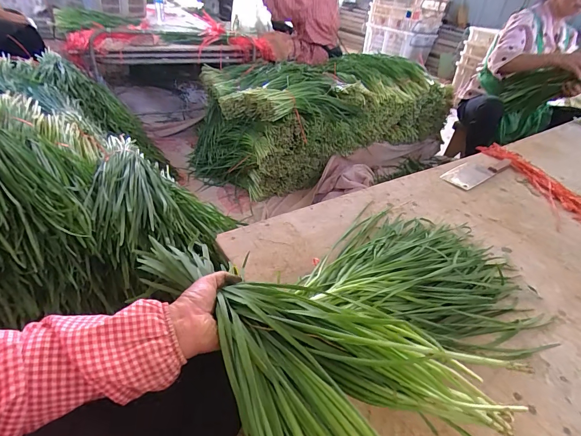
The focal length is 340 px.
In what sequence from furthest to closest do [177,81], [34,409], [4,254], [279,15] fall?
[177,81]
[279,15]
[4,254]
[34,409]

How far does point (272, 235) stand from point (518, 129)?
60.54 inches

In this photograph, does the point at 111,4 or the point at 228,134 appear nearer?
the point at 228,134

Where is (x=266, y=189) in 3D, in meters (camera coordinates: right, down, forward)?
(-0.101, -0.122, 1.436)

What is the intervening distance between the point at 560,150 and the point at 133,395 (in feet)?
4.986

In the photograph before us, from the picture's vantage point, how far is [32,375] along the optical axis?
279 mm

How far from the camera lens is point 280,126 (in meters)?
1.258

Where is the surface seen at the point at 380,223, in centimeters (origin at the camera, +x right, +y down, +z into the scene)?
(19.7, 1.2, 73.5)

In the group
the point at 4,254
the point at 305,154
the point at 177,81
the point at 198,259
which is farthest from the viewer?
the point at 177,81

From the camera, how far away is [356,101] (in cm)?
137.2

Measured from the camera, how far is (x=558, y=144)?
1.263 meters

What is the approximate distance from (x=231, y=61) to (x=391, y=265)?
166.2 cm

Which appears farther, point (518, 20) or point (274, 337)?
point (518, 20)

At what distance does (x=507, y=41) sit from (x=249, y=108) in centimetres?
109.2

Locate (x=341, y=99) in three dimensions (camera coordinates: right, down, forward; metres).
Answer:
(0.202, -0.472, 1.340)

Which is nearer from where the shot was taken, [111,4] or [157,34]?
[157,34]

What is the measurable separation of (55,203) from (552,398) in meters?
0.822

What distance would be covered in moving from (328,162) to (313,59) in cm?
87.5

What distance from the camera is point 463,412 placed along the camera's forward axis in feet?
0.936

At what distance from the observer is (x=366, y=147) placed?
1.493 metres

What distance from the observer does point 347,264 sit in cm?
55.6

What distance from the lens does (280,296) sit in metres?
0.360

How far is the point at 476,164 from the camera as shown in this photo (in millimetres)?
1002
